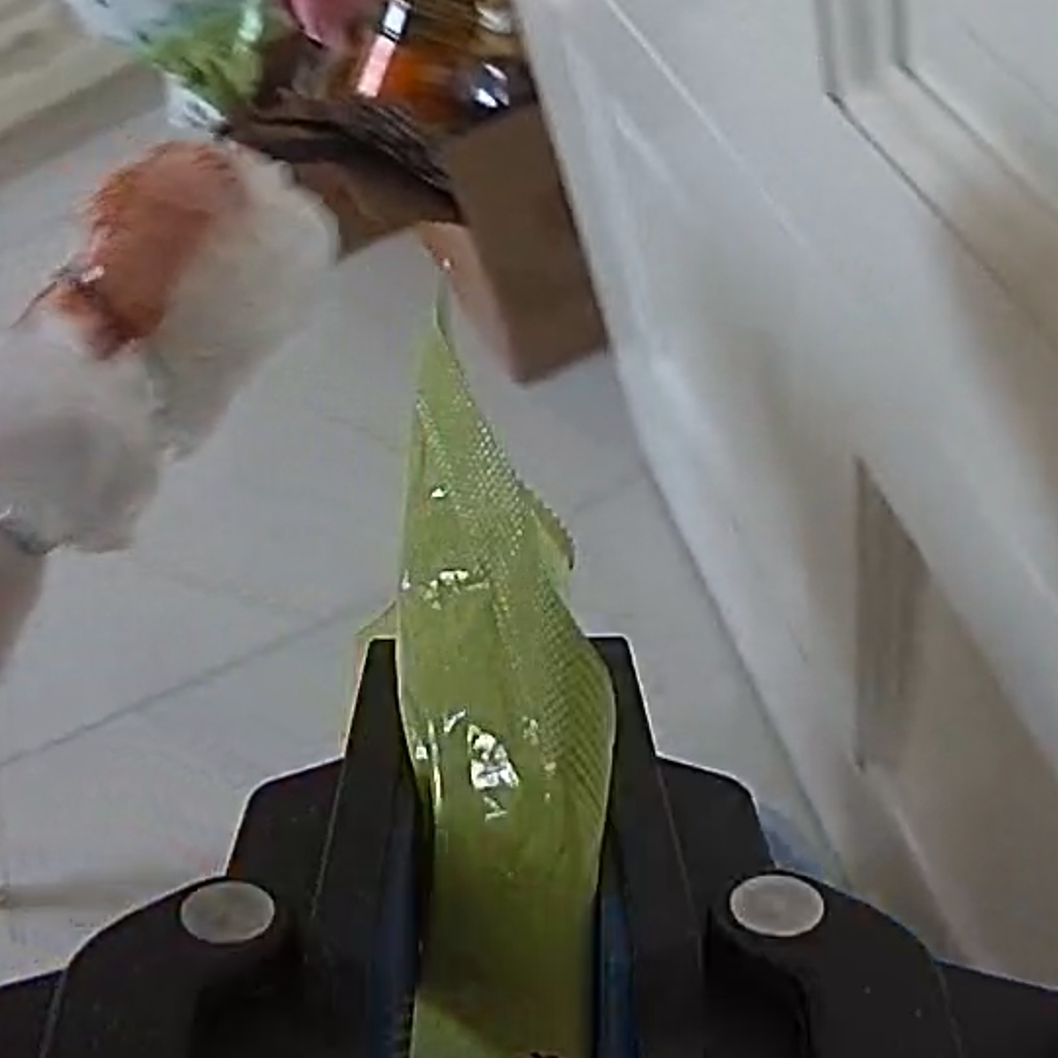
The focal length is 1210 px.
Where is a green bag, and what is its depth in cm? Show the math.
Pixel: (505, 687)
Endpoints: (410, 754), (611, 743)
Span in pixels = √((611 - 410)² + (754 - 743)²) = 201 px
Real span ≈ 1.7 cm
Distance = focal length × real span / span in pixels = 1210 × 1.7 / 201 = 10.2 cm
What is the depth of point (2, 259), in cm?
161.1
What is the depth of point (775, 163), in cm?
37.3
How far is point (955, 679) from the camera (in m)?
0.398
